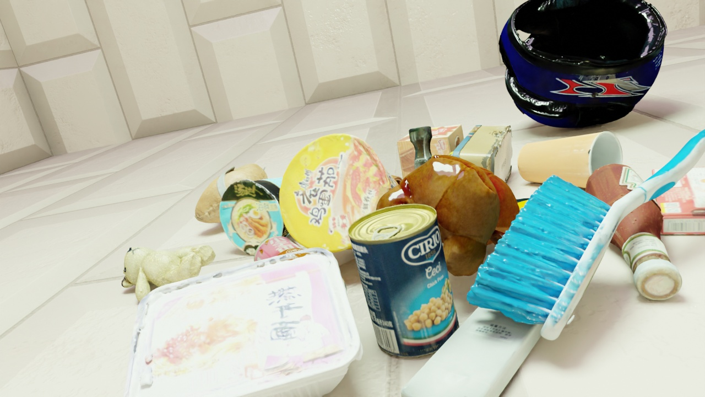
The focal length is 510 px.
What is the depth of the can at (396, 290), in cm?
43.3
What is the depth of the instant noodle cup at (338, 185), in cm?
61.8
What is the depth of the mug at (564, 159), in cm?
71.6
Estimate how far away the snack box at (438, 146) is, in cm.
91.0
